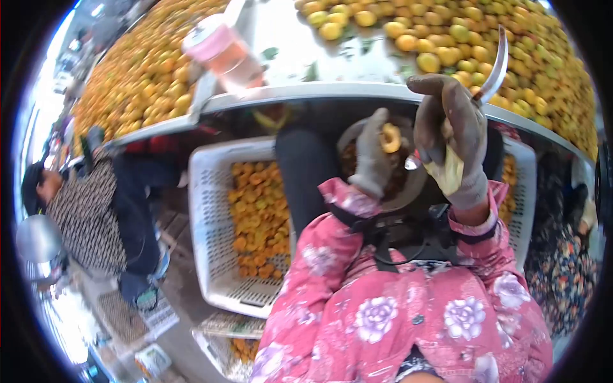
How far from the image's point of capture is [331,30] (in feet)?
0.97

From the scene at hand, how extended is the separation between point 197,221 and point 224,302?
29.7 cm

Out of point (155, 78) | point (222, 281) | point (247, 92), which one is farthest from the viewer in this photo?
point (222, 281)

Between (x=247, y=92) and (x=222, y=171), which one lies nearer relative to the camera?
(x=247, y=92)

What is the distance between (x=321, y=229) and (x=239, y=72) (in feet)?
0.95

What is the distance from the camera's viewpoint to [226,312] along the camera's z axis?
28.80 inches

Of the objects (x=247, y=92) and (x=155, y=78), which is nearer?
(x=247, y=92)

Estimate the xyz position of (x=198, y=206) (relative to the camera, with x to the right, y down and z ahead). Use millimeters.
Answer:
(-379, 60, 564)

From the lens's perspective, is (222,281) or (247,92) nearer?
(247,92)

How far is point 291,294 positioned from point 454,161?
0.893 ft

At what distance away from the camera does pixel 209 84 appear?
13.58 inches

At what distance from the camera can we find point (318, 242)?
29.1cm

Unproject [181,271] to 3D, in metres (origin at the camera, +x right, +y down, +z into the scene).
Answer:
(-0.841, 0.528, 0.956)

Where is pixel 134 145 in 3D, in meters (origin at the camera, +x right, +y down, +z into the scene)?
(-0.765, -0.183, 0.557)

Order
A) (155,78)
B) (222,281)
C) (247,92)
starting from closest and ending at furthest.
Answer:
(247,92) → (155,78) → (222,281)

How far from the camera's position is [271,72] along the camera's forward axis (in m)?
0.34

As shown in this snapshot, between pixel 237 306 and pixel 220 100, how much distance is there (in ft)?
2.02

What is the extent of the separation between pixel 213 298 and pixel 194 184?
1.342ft

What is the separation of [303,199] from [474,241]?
267 millimetres

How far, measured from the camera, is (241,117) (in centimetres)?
71.6

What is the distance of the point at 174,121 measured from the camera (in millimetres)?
342

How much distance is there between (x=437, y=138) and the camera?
146 millimetres

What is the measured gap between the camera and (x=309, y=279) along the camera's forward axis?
27.8cm
